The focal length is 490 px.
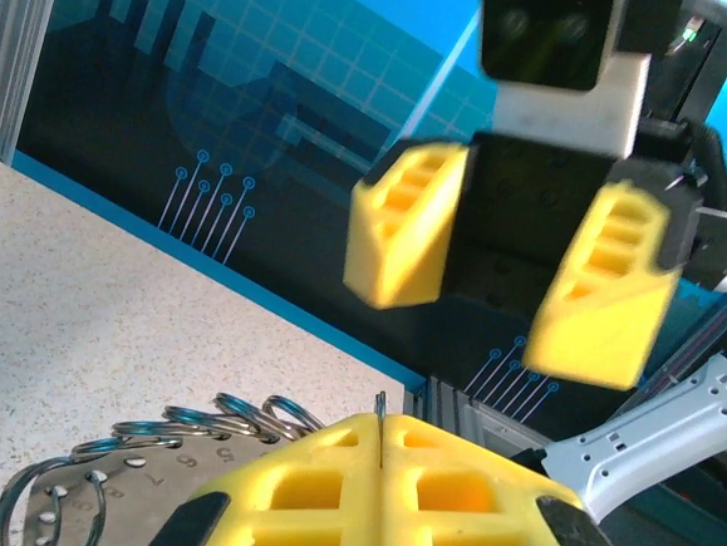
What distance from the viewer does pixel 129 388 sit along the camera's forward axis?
475 mm

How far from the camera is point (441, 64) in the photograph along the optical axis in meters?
0.601

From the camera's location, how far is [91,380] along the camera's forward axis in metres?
0.460

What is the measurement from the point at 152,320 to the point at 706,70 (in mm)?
548

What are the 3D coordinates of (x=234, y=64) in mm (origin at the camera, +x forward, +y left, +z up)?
(633, 168, 272)

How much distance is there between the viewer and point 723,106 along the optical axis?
58.1 cm

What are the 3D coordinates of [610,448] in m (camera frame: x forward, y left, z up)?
(0.407, -0.209, -0.148)

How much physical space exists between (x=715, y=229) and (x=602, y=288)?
0.172m

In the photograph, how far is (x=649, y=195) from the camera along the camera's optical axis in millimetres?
141

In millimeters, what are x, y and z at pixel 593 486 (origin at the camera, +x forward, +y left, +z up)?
(399, -190, -176)

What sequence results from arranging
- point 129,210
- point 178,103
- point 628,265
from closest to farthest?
point 628,265 → point 178,103 → point 129,210

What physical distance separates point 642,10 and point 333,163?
1.801ft

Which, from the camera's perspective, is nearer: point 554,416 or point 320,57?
point 320,57

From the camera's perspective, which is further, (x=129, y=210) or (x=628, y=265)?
(x=129, y=210)

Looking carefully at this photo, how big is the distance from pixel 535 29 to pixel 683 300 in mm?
667

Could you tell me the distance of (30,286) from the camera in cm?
51.3

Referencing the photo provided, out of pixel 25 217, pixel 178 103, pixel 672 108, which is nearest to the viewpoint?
pixel 672 108

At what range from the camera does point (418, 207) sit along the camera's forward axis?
14.5 cm

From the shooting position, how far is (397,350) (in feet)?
2.508

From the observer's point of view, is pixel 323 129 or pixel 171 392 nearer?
pixel 171 392

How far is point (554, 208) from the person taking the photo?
0.175m

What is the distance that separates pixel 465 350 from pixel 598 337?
25.59 inches

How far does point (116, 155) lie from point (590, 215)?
0.723 meters
